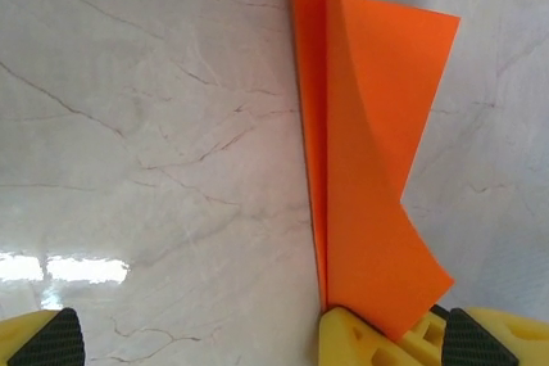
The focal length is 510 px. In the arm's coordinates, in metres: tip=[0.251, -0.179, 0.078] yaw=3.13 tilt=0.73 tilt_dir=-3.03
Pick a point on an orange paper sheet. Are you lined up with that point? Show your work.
Orange paper sheet: at (371, 55)
Spot straight below the gripper: (106, 213)
Offset right in the picture: about 0.107 m
Offset up in the picture: about 0.028 m
Picture right, in the arm's axes = (cos(yaw), sin(yaw)) = (cos(3.13), sin(3.13)) = (-1.000, 0.012)
Picture up, in the arm's axes = (-sin(yaw), cos(yaw)) = (-0.012, -1.000)
Move = offset right * picture right + offset up * picture up = 0.107 * (-1.000, 0.012) + 0.028 * (-0.012, -1.000) = (-0.107, -0.027) m
Target = tip + move = (0.251, -0.179) + (-0.107, -0.027) = (0.144, -0.206) m
Length of the move = sqrt((-0.107)^2 + (-0.027)^2) = 0.110 m
Lined up (within 0.02 m)? 0.110 >= 0.02, so no
